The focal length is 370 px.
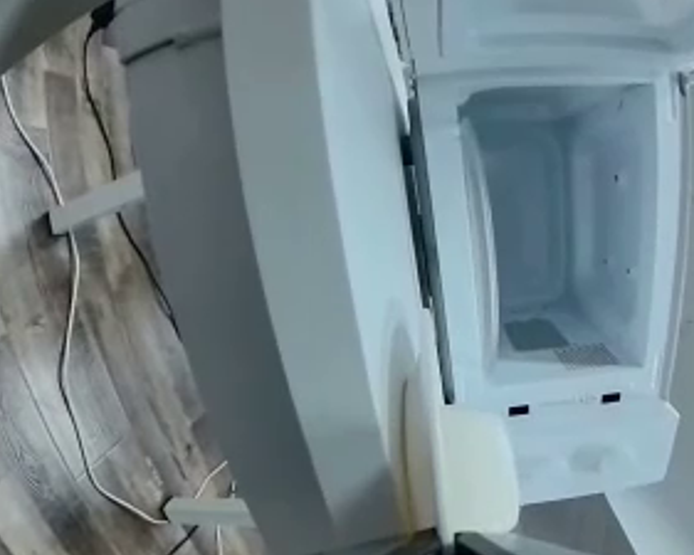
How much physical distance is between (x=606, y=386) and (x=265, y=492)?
1.128ft

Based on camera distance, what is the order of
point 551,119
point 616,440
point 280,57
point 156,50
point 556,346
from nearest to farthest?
1. point 280,57
2. point 156,50
3. point 616,440
4. point 556,346
5. point 551,119

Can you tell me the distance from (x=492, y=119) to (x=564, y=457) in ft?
1.476

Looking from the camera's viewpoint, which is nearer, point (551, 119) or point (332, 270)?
point (332, 270)

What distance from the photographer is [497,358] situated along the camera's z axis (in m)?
0.385

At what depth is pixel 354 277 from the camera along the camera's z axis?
0.288ft

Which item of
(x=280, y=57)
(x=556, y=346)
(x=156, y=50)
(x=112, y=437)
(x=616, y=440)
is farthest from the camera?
(x=112, y=437)

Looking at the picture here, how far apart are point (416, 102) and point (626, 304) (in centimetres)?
31.1

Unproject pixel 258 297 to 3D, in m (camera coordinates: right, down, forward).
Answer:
(-0.025, 0.005, 0.106)

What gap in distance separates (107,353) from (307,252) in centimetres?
91.5

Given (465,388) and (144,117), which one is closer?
(144,117)

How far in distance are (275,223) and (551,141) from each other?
53.8cm

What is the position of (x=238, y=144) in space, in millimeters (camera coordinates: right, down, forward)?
(-25, -30, 86)

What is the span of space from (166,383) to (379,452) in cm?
101.1

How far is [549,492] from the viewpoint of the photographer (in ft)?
1.000

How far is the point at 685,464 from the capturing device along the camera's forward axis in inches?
88.30

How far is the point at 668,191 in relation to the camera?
9.85 inches

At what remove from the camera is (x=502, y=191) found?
20.48 inches

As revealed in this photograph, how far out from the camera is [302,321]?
0.289 ft

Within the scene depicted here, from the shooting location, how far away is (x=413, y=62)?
0.252 metres

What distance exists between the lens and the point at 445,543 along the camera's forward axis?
0.278ft

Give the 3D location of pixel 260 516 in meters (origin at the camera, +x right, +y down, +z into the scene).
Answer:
(-0.037, 0.087, 0.125)

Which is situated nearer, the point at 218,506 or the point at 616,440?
the point at 616,440
